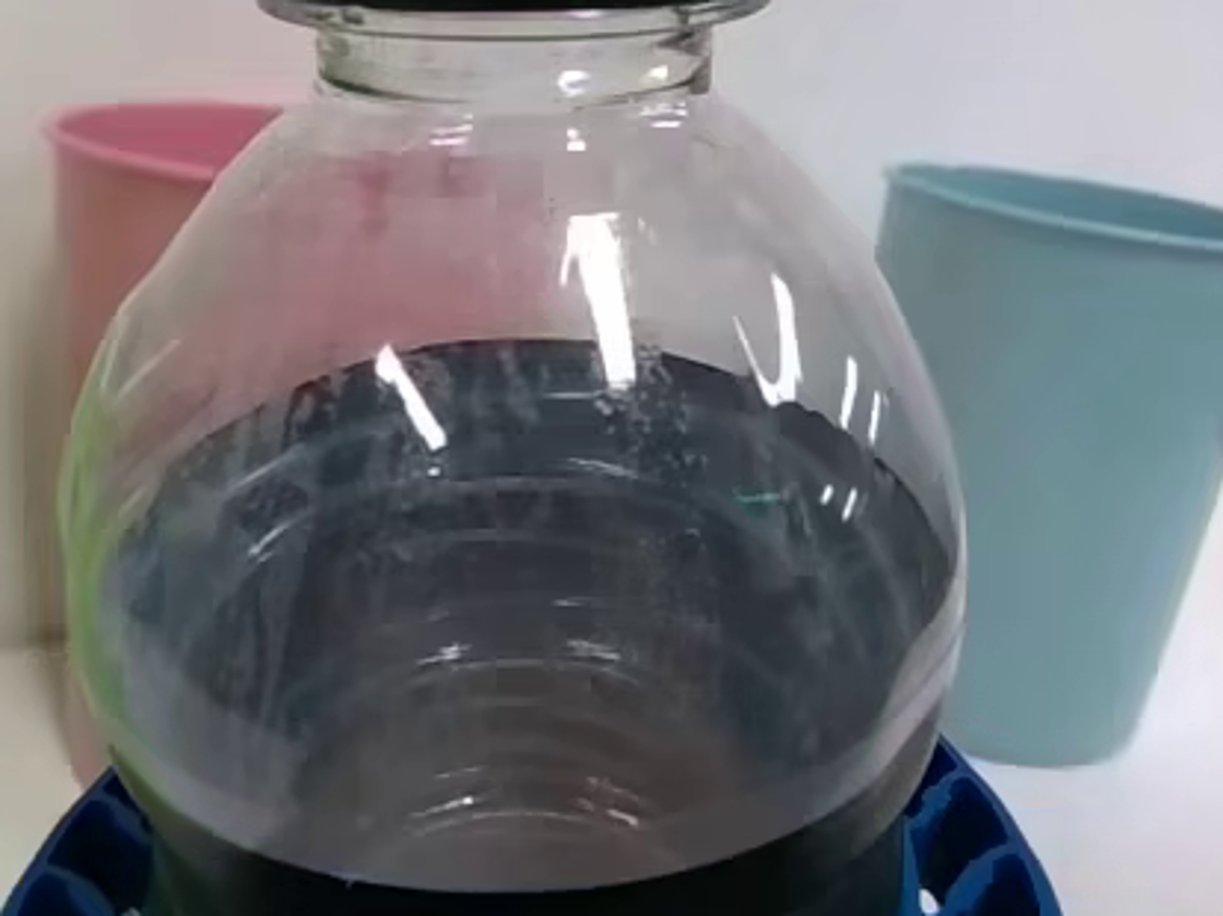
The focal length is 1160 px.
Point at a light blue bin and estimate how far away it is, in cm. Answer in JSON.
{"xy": [1091, 388], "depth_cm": 42.7}
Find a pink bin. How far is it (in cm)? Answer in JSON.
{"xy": [116, 184], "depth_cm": 31.1}
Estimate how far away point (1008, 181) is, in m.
0.55
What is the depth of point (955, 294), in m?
0.45
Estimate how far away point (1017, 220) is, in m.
0.42
